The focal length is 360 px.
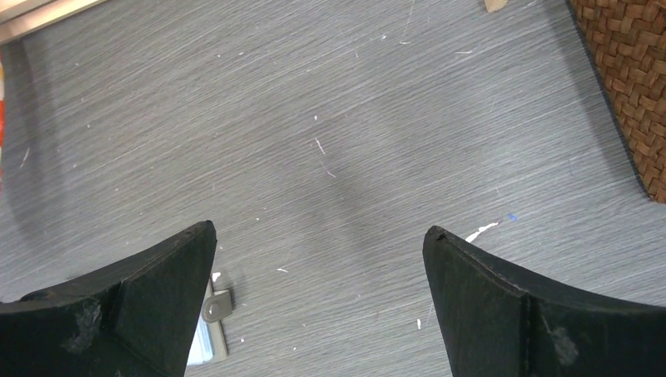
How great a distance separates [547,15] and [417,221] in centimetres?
19.0

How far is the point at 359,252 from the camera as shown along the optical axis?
305 millimetres

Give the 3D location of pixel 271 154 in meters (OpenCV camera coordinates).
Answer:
(-0.055, -0.030, 0.316)

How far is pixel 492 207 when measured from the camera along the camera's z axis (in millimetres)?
288

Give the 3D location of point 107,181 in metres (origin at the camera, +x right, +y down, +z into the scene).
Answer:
(-0.222, -0.007, 0.343)

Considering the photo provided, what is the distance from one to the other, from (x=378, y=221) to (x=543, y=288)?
0.727 ft

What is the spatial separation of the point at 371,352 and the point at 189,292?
226 mm

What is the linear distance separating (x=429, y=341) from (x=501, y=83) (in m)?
0.218

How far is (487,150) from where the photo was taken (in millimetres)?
288

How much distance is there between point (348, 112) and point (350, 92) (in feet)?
0.058

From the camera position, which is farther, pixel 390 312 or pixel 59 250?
pixel 59 250

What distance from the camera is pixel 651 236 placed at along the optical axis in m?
0.270

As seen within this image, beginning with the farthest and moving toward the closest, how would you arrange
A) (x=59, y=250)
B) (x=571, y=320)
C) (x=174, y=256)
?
1. (x=59, y=250)
2. (x=174, y=256)
3. (x=571, y=320)

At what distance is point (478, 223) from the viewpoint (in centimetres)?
29.0

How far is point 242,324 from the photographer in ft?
1.059

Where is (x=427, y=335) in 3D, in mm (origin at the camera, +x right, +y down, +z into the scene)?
(79, 122, 297)

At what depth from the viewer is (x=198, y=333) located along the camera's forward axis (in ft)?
1.053

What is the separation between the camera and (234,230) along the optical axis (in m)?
0.323

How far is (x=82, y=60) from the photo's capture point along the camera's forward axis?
34.7 centimetres

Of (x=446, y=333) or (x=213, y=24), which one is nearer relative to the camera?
(x=446, y=333)

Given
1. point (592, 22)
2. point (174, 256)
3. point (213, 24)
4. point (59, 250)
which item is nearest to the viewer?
point (174, 256)

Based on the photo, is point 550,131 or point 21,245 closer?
point 550,131

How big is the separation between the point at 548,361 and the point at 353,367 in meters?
0.269
